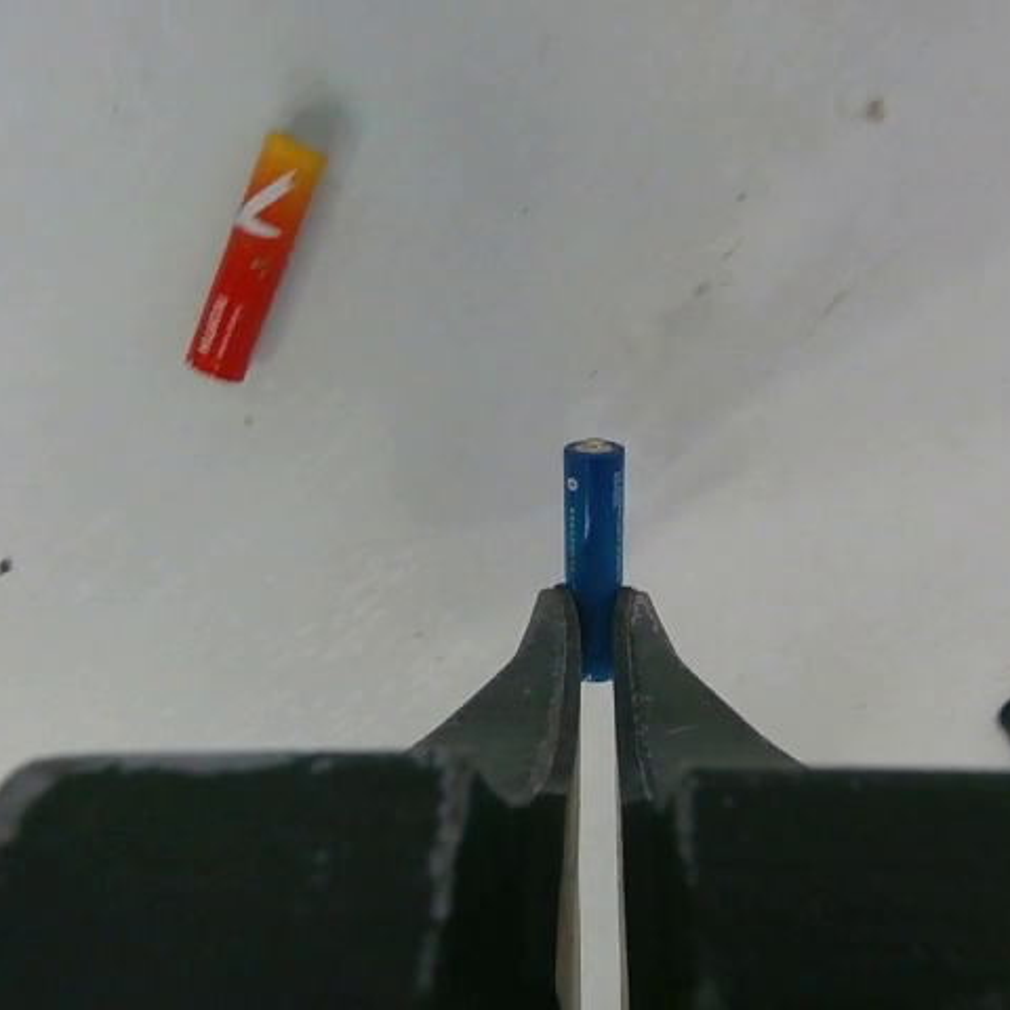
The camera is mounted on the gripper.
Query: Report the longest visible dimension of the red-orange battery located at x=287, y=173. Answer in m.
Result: 0.042 meters
